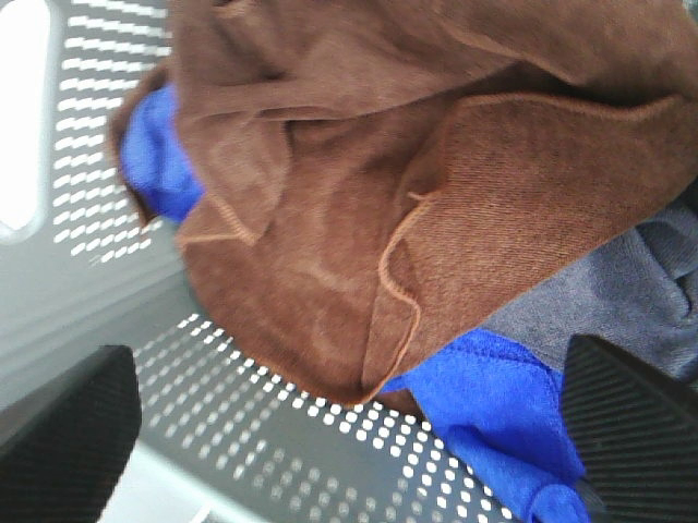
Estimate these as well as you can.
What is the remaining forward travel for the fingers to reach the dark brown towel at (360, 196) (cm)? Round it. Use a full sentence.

Along the gripper's pointing direction, the dark brown towel at (360, 196) lies ahead of the fingertips by 17 centimeters.

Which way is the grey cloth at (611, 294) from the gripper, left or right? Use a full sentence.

Relative to the gripper, the grey cloth at (611, 294) is on the right.

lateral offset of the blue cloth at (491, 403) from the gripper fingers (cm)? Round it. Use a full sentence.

For the fingers to line up with the blue cloth at (491, 403), the hand should shift 8 centimeters right.

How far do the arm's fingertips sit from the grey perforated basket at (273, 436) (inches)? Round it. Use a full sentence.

Right now, the grey perforated basket at (273, 436) is 7 inches from the gripper tips.

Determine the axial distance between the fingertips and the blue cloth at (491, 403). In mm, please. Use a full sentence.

The along-axis distance from the fingertips to the blue cloth at (491, 403) works out to 131 millimeters.

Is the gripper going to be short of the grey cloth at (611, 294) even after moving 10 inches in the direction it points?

no

